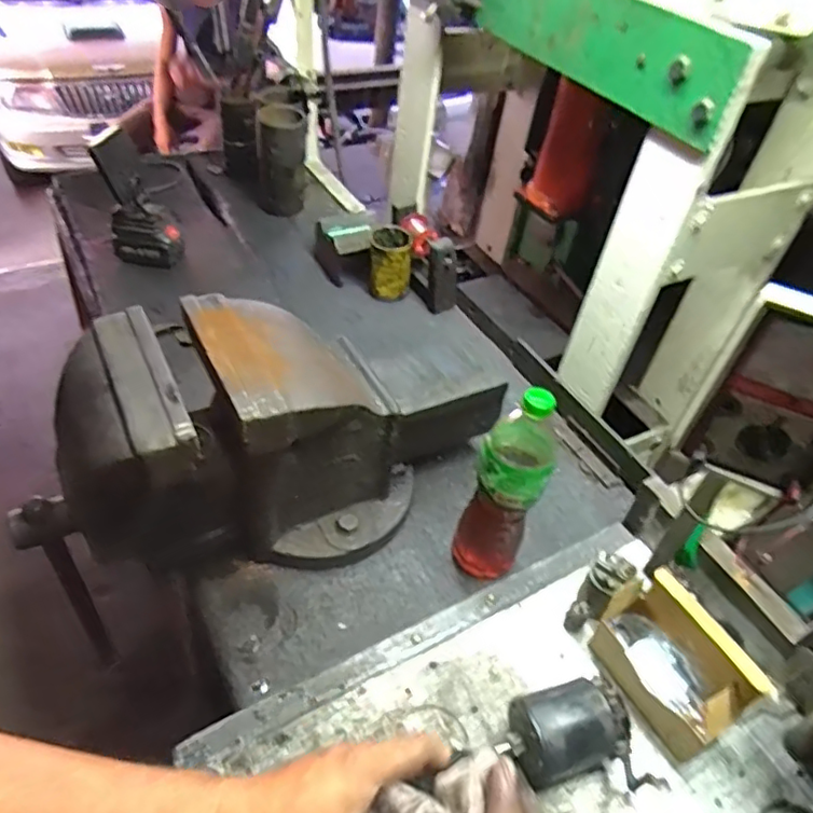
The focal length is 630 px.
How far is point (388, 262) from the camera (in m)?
1.11
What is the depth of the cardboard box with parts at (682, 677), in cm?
63.5
